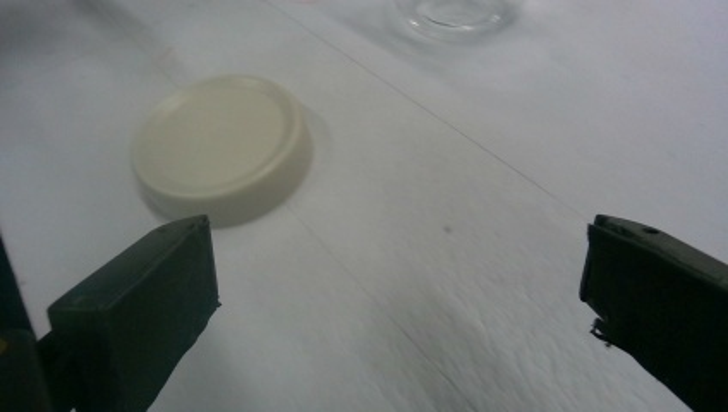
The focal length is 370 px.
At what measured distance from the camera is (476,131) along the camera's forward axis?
7.65 inches

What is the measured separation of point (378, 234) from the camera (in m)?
0.17

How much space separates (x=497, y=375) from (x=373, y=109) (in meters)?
0.14

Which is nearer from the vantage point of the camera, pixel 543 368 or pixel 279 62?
pixel 543 368

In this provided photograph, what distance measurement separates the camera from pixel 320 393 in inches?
5.19

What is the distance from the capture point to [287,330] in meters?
0.14

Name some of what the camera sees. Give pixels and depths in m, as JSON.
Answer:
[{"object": "lid", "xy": [222, 146], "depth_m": 0.171}]

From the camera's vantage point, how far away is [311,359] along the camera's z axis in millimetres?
138

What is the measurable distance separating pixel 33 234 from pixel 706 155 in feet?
1.05

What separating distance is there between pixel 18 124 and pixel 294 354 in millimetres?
214

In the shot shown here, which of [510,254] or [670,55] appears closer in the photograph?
[510,254]

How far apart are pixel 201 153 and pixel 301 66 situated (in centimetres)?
9.5

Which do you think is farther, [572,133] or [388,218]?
[572,133]

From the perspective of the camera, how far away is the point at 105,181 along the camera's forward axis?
0.19 metres

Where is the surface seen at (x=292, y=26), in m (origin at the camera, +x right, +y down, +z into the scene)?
(-0.048, -0.122, 0.254)

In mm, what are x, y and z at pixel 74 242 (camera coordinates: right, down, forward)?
(-132, 17, 169)

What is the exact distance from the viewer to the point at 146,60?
0.24 m

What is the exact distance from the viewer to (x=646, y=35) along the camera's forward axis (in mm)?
232
